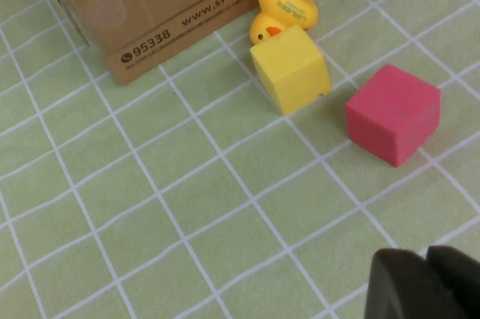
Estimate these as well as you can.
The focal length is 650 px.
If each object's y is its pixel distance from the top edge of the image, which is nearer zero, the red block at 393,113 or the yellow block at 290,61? The yellow block.
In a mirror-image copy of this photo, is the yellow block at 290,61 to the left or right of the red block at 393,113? Right.
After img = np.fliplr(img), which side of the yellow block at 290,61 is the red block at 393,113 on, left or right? Left.
